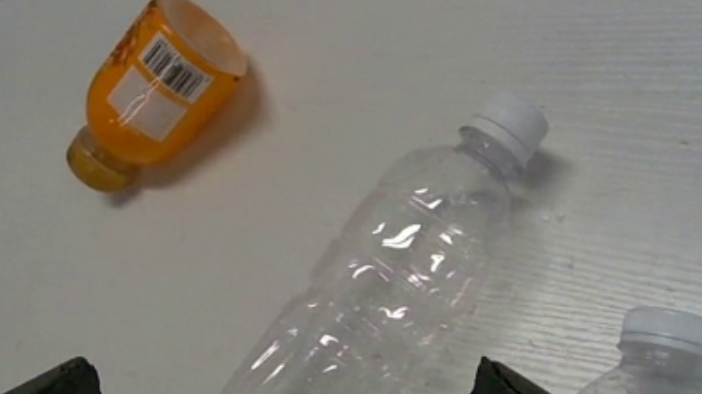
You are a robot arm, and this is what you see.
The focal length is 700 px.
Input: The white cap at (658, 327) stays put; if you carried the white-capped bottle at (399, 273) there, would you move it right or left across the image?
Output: right
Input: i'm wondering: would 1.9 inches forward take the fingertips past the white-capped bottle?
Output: nope
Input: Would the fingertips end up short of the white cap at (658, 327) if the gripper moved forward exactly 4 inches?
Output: nope
